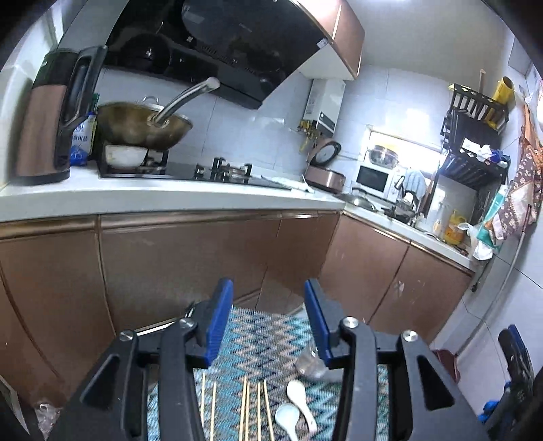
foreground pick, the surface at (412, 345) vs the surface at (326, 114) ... The surface at (412, 345).
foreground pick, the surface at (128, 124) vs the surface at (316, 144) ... The surface at (128, 124).
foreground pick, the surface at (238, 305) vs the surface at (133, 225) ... The surface at (133, 225).
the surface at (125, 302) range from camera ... 14.8 inches.
